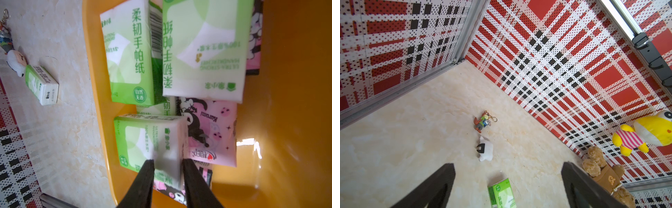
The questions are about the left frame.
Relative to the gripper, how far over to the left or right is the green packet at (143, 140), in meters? Just about 0.020 meters left.
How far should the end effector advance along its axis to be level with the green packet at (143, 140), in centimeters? About 1.6 centimeters along the axis.
